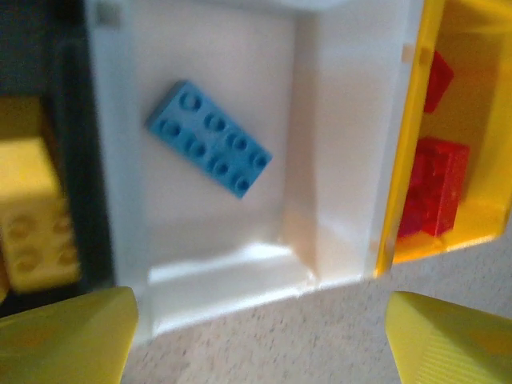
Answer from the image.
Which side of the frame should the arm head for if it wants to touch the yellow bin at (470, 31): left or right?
right
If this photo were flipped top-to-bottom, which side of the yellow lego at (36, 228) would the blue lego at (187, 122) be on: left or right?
right
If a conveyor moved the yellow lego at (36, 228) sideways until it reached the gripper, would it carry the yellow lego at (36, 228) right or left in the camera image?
right
